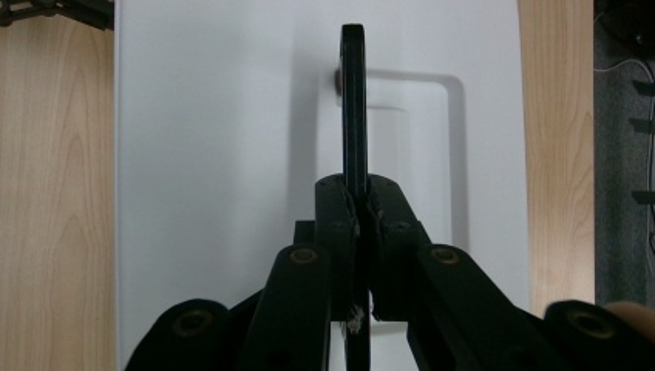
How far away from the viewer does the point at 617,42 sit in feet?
3.792

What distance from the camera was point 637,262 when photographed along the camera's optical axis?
3.788 ft

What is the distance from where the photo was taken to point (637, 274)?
1.154m

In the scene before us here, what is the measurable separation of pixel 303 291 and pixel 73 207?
25.5 cm

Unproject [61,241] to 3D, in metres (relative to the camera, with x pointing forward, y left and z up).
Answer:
(0.240, 0.192, -0.041)

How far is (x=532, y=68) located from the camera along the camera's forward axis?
330 mm

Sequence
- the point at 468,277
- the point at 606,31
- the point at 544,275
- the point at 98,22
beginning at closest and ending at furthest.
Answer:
1. the point at 468,277
2. the point at 98,22
3. the point at 544,275
4. the point at 606,31

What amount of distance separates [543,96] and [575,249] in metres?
0.157

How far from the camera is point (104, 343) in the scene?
244mm

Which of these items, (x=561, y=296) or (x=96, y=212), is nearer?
(x=96, y=212)

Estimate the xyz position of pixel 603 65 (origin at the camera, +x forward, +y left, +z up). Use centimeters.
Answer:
(113.8, -94.4, 40.8)

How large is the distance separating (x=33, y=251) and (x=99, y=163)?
76 mm

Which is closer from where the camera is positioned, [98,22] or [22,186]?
[98,22]

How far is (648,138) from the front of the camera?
117.8 centimetres

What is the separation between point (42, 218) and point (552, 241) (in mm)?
437

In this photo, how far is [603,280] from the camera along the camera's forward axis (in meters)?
1.123

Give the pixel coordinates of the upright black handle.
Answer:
[352, 101]

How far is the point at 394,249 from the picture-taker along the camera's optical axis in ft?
0.250
